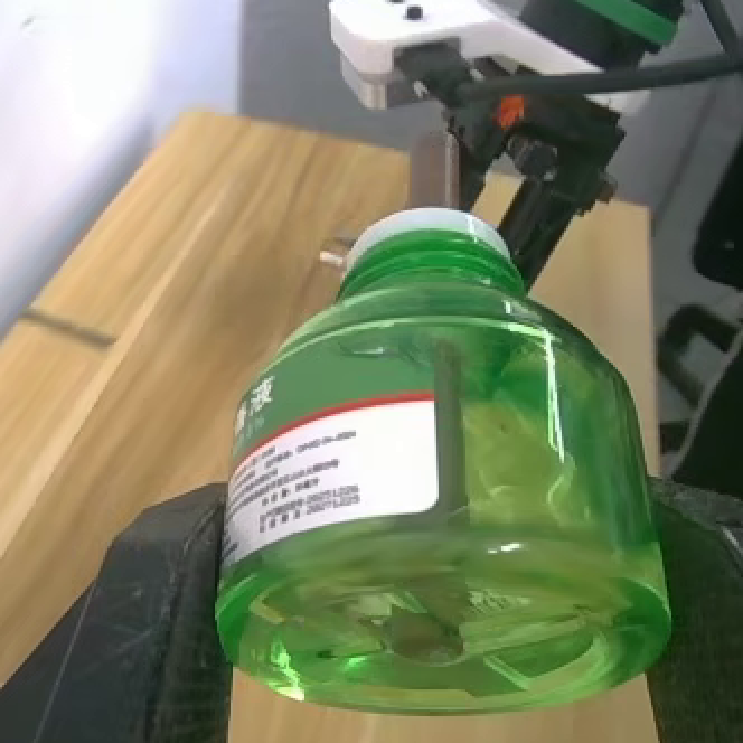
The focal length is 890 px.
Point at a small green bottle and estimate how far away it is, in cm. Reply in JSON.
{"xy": [439, 535], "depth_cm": 7.1}
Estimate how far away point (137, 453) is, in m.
0.37
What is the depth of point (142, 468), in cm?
36.1
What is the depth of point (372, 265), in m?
0.10
